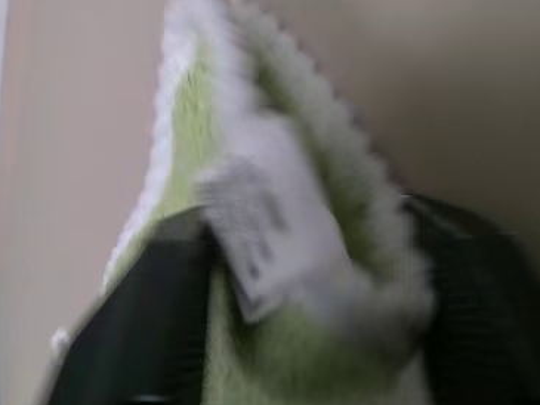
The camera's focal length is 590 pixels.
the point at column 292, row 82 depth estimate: 0.103 m.
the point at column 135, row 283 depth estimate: 0.069 m.
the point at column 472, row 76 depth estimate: 0.085 m.
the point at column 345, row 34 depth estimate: 0.108 m.
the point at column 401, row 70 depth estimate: 0.096 m.
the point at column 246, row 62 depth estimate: 0.105 m.
